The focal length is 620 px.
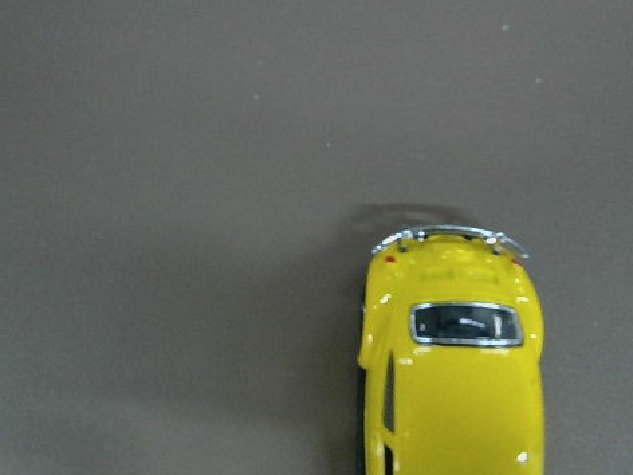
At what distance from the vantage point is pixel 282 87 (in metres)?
0.175

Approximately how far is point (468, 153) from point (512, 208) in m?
0.020

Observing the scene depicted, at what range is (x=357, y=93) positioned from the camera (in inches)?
6.89

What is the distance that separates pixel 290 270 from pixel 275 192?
0.022 m

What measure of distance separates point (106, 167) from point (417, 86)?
0.090 metres

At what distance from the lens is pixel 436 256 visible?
0.155 metres

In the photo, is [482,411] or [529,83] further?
[529,83]

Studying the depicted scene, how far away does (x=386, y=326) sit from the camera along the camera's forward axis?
0.149 metres

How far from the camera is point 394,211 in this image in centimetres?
17.5

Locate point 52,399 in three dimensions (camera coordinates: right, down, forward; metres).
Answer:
(-0.074, 0.046, 0.176)

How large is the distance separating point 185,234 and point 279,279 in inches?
1.16

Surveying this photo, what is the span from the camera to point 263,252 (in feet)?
0.575

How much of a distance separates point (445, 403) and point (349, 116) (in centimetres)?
8.3

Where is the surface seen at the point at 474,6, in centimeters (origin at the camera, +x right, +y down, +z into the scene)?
(4.4, -6.5, 17.5)

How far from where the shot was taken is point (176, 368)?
0.575 feet

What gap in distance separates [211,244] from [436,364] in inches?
2.84

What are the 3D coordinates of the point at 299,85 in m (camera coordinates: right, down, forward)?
(-0.005, -0.043, 0.175)

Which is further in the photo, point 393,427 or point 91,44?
point 91,44

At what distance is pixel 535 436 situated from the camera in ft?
0.458

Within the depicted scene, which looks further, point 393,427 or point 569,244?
point 569,244

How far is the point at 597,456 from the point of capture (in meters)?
0.175
